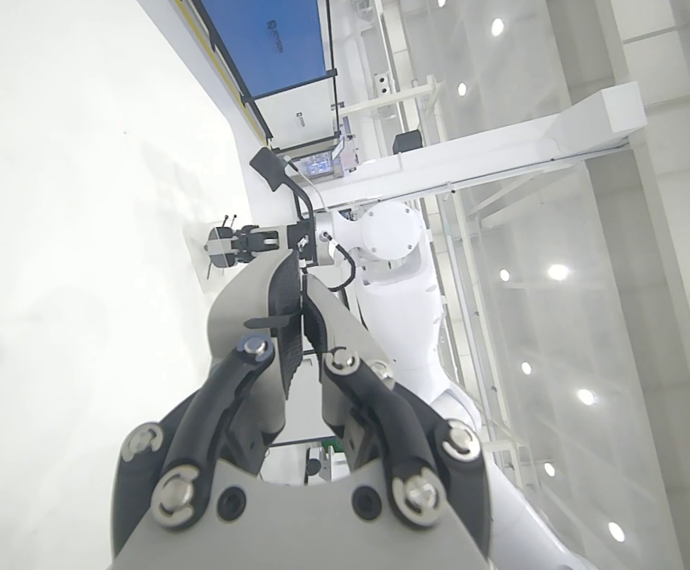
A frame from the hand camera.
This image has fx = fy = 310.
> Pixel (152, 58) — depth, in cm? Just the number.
36
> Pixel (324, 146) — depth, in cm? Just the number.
300
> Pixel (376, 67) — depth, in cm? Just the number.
381
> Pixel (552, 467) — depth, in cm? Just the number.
443
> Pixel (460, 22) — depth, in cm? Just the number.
373
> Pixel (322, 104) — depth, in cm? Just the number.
237
